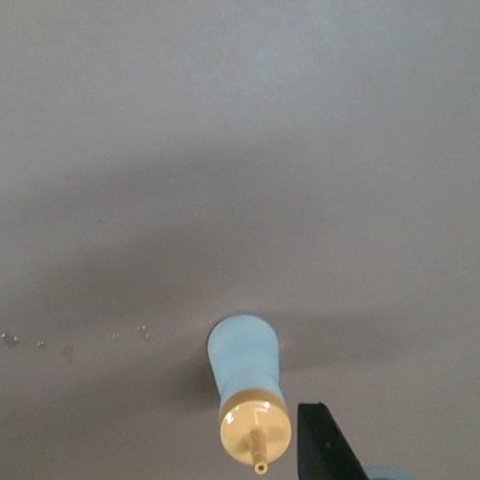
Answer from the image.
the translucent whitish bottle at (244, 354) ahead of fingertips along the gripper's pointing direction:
11.9 in
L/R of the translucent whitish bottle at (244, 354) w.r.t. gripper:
right
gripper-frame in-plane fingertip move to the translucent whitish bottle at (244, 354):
3.0 in right; 4.0 in down
